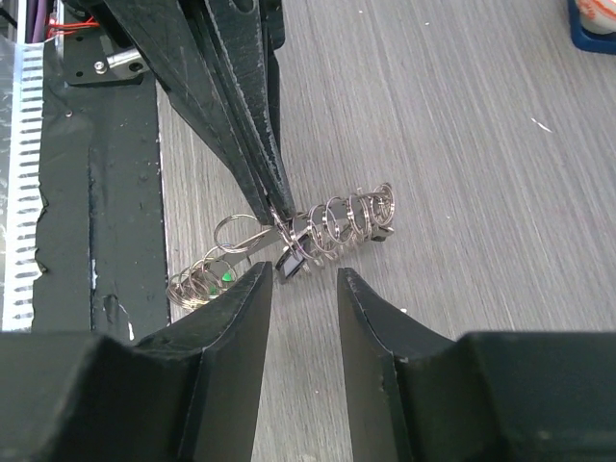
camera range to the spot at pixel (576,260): 34 centimeters.
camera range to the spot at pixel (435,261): 33 centimeters.
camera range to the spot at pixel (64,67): 35 centimeters.
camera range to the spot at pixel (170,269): 31 centimeters.
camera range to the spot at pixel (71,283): 30 centimeters.
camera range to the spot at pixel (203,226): 32 centimeters.
